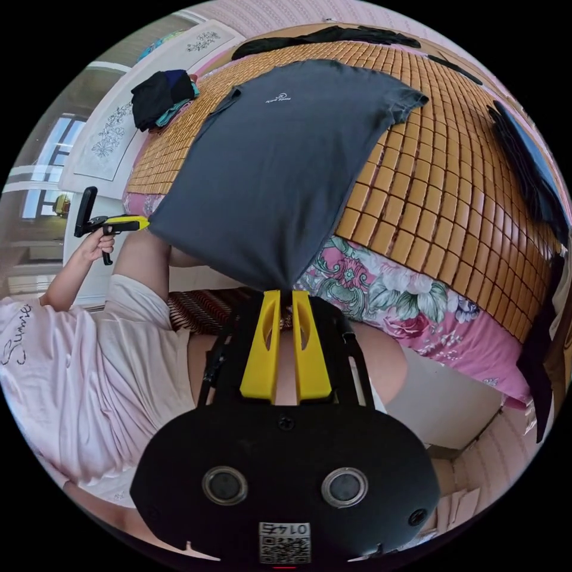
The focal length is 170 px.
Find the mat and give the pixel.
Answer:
(429, 197)

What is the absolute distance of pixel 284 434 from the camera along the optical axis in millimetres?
40
